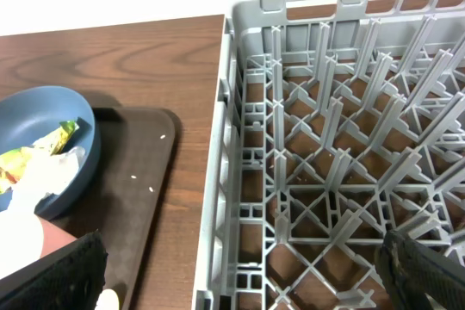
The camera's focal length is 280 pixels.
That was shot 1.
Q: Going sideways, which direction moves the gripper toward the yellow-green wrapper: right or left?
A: Left
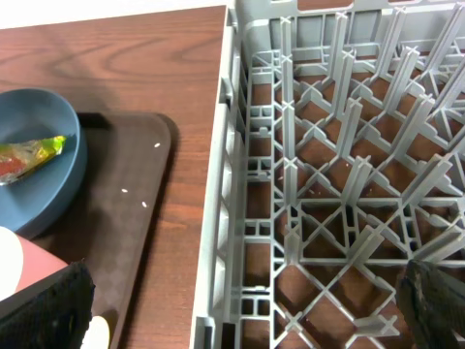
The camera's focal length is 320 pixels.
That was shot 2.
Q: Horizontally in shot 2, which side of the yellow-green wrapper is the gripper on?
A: Right
